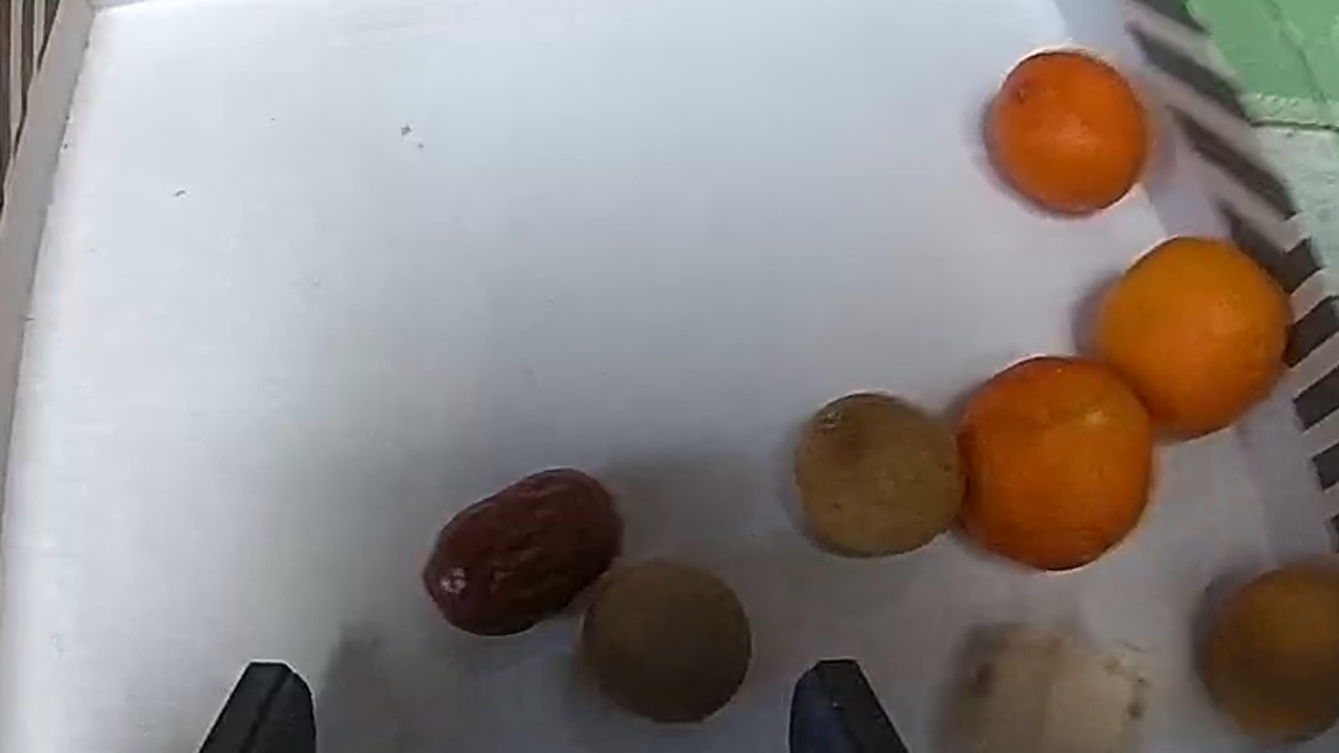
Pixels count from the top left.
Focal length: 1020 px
Query: If one arm comes in from the left edge of the photo and another from the right, which arm is farther from the white tray at x=420, y=189, left or right?
Result: Right.
Query: If a visual-servo error is the dark red date at x=512, y=561's pixel position minus the small brown round fruit at x=877, y=472's, does the x part of that error point right or left?
Result: Left.
Query: Which of the small brown round fruit at x=877, y=472 or the dark red date at x=512, y=561 does not have the other one to its left, from the camera's view?
Result: The dark red date.
